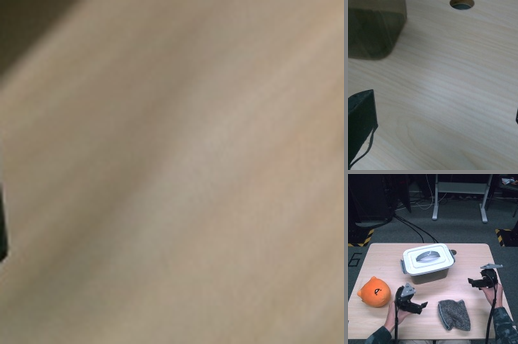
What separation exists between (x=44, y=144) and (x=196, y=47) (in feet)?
0.238

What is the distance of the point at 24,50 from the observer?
0.741ft

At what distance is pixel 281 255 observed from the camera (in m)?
0.182

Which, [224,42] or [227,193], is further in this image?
[224,42]

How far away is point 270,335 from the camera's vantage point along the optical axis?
17.0cm

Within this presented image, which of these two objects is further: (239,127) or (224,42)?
(224,42)

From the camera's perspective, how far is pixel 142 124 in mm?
210

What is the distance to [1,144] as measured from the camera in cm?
20.8

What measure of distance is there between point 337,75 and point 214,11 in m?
0.061

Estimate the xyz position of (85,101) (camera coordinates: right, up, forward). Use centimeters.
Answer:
(-3.2, 2.7, 21.6)

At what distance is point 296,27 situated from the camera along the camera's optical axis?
23.2cm

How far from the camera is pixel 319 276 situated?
178mm

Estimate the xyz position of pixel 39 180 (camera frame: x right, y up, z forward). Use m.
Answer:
(-0.045, -0.003, 0.200)

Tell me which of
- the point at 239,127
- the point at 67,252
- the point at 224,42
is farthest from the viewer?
the point at 224,42

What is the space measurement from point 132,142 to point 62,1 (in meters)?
0.073

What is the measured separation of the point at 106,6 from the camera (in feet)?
0.791

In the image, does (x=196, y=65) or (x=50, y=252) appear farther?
(x=196, y=65)

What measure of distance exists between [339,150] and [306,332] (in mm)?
68

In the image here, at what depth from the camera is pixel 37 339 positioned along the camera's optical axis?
173 mm

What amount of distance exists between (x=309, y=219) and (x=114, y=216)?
0.215ft

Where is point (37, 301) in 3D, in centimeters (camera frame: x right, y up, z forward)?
(-4.0, -3.9, 17.9)

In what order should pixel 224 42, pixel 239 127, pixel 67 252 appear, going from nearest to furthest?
pixel 67 252 → pixel 239 127 → pixel 224 42
